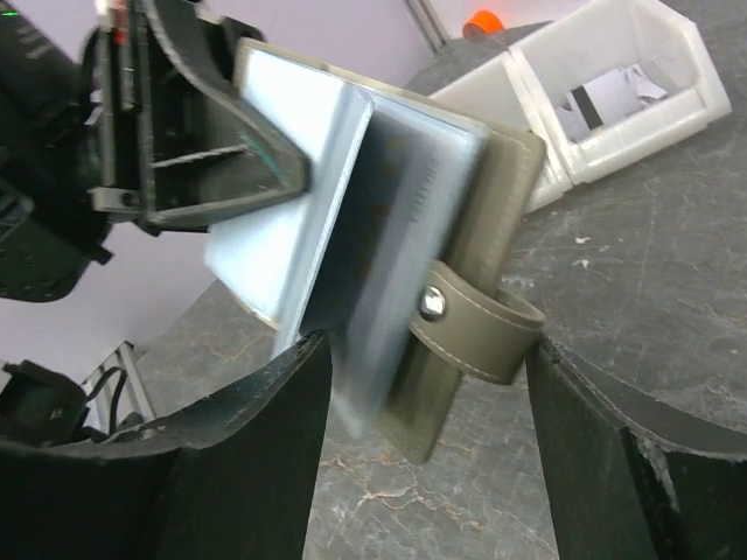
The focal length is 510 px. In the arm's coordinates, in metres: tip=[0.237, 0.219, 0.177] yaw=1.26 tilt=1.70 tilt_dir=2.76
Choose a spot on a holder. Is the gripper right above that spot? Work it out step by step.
Holder: pixel (490, 223)
Going straight down, the gripper lands at: (428, 338)
Error right in the image ≈ 0.033 m
Error up in the image ≈ 0.005 m
Image right, in the arm's axes = (cos(yaw), sin(yaw)) = (cos(1.26), sin(1.26)) = (0.306, 0.952)
Image up, in the arm's axes = (-sin(yaw), cos(yaw)) = (-0.952, 0.306)
Move = error right · image right + error up · image up = 0.033 · (0.306, 0.952) + 0.005 · (-0.952, 0.306) = (0.005, 0.033) m
Goal = tip + move = (0.237, 0.219) + (0.005, 0.033) = (0.242, 0.252) m
Length of the move = √(0.005² + 0.033²) = 0.033 m
Lined up (within 0.02 m)? 0.033 ≥ 0.02, so no
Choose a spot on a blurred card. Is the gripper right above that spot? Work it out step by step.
Blurred card: pixel (391, 245)
Going straight down, the gripper lands at: (428, 338)
Error right in the image ≈ 0.003 m
Error up in the image ≈ 0.014 m
Image right, in the arm's axes = (cos(yaw), sin(yaw)) = (cos(1.26), sin(1.26)) = (0.306, 0.952)
Image up, in the arm's axes = (-sin(yaw), cos(yaw)) = (-0.952, 0.306)
Move = error right · image right + error up · image up = 0.003 · (0.306, 0.952) + 0.014 · (-0.952, 0.306) = (-0.012, 0.007) m
Goal = tip + move = (0.237, 0.219) + (-0.012, 0.007) = (0.225, 0.226) m
Length of the move = √((-0.012)² + 0.007²) = 0.014 m
Lined up (within 0.02 m)? 0.014 < 0.02, so yes
